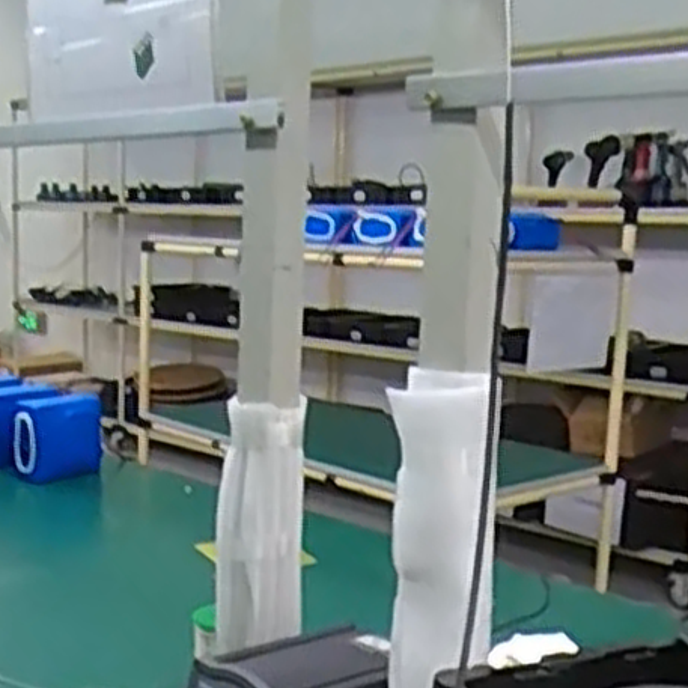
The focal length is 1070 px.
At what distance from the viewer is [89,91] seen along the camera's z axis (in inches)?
40.39

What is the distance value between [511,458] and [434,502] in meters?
1.92

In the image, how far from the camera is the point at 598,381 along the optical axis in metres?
2.43

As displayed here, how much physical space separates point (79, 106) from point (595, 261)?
4.955 ft

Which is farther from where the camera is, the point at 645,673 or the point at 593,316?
the point at 593,316

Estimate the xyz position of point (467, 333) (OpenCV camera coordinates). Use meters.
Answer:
(0.089, -0.007, 0.789)

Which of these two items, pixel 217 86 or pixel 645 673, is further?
pixel 217 86

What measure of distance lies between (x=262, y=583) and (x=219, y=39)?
0.48 m

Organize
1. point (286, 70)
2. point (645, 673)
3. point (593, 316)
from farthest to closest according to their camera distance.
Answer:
1. point (593, 316)
2. point (286, 70)
3. point (645, 673)

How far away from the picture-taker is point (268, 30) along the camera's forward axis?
37.47 inches

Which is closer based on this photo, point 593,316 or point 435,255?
point 435,255

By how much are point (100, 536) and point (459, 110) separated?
132.0cm

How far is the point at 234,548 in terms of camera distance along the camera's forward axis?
91.7 cm

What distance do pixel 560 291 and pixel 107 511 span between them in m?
1.05

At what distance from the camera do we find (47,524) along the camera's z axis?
6.033ft

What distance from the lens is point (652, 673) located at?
75.7cm

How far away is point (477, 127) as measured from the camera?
0.76m

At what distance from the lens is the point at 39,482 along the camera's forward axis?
1.81m

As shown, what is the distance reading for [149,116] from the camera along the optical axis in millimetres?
1020

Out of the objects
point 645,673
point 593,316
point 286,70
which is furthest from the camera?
point 593,316

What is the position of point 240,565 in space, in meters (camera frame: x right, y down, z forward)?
(-0.089, 0.190, 0.915)

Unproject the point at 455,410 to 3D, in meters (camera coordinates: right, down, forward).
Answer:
(0.078, 0.047, 0.759)

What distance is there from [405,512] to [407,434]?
0.06 metres
